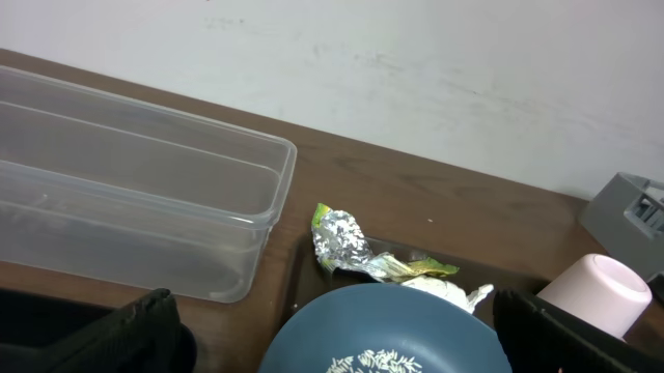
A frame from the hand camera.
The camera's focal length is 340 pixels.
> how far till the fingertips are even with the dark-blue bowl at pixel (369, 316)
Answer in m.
0.117 metres
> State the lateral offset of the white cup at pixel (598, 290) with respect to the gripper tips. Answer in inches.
9.1 inches right
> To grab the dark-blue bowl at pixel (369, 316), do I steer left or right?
Right
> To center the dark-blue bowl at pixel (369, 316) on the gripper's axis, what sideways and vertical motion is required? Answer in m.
0.028 metres right, 0.130 metres down
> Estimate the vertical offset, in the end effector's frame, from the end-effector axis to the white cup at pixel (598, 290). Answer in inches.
5.4 inches down
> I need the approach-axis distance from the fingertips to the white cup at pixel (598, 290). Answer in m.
0.153 metres
